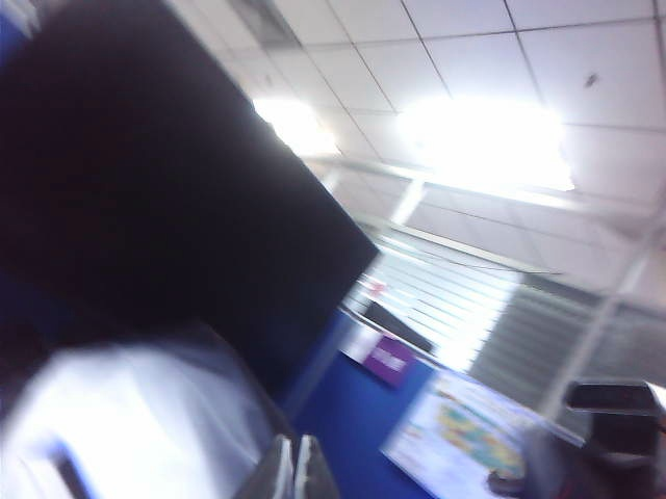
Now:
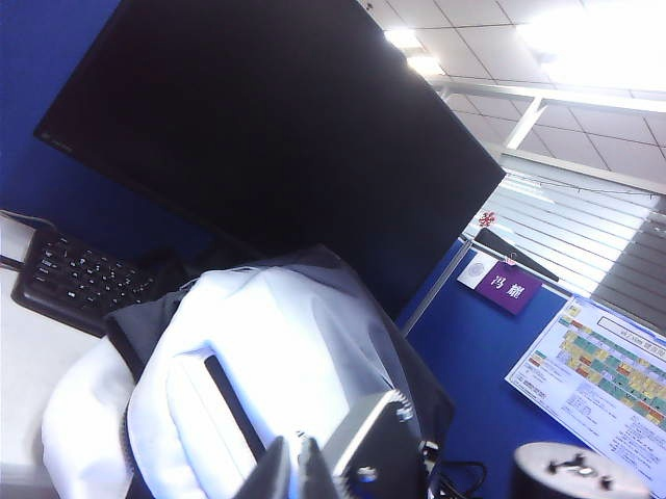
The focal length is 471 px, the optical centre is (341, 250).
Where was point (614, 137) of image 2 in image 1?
[485, 218]
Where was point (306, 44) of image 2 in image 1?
[191, 127]
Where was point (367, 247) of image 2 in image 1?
[251, 324]
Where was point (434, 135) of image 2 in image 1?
[317, 217]
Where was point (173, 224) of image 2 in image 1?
[34, 299]
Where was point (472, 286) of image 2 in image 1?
[359, 360]
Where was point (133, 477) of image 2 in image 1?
out of view
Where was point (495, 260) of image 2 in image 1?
[378, 334]
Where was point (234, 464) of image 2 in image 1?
out of view
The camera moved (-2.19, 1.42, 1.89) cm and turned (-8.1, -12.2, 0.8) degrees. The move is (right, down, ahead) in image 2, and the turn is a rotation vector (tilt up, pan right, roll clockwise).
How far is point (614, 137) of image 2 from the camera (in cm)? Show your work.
Same point in image 1: (485, 218)
Lens distortion: small
Without the rotation = (485, 218) rotated by (8.1, 12.2, -0.8) degrees = (608, 140)
Shift in x = 608 − 614 = -6 px, too small to triangulate
Depth by eye ≈ 343.6 cm
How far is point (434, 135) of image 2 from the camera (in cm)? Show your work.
Same point in image 1: (317, 217)
Lens distortion: small
Without the rotation = (317, 217) rotated by (8.1, 12.2, -0.8) degrees = (418, 148)
Shift in x = 418 − 434 = -16 px
Pixels from centre = 418 − 341 = 77 px
Depth = (focal length × move right − pixels from centre × move ahead) ÷ shift = (471 × (-2.19) − 77 × 1.89) ÷ (-16) = (-1031.49 − 145.53) ÷ (-16) = -1177.02 ÷ (-16) = 73.6 cm
